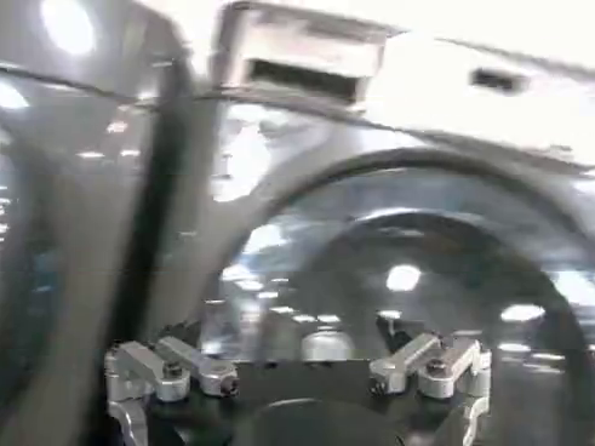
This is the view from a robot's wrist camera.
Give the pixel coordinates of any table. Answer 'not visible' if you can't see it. not visible
